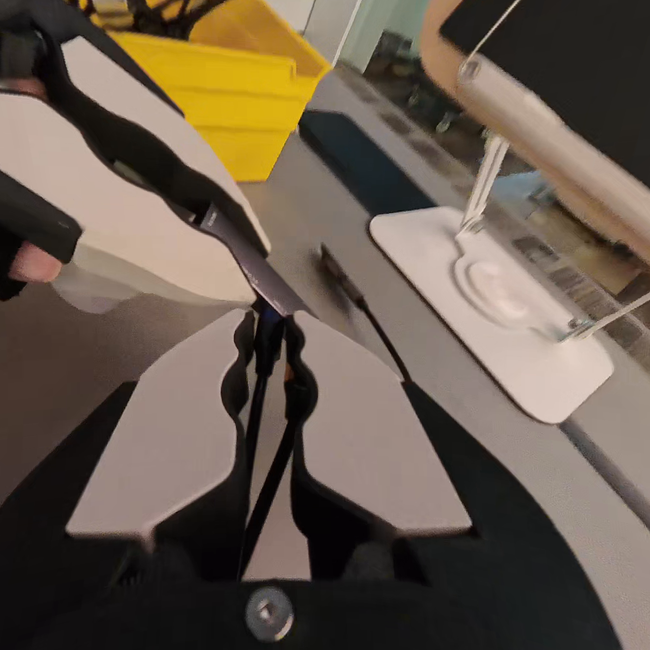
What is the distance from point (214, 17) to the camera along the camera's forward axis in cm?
35.5

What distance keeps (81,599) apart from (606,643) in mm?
70

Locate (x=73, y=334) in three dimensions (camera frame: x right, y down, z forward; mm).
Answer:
(-133, 6, 192)

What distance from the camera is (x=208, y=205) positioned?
137 millimetres

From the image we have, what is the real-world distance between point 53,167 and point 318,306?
0.674ft

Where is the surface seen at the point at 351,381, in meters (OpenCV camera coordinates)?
(0.005, 0.014, 0.097)

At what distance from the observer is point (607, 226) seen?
0.818 feet

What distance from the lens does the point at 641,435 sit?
1.186 feet

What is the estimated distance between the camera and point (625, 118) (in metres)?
0.241

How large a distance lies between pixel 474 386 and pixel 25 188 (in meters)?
0.294

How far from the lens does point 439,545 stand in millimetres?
64

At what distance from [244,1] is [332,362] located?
0.365 meters

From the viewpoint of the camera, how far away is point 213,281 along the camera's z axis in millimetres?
120

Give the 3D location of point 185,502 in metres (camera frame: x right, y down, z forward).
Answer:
(-0.024, 0.030, 0.064)

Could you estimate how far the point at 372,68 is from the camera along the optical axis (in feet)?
11.363

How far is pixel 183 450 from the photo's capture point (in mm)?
74

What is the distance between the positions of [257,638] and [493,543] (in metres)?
0.039
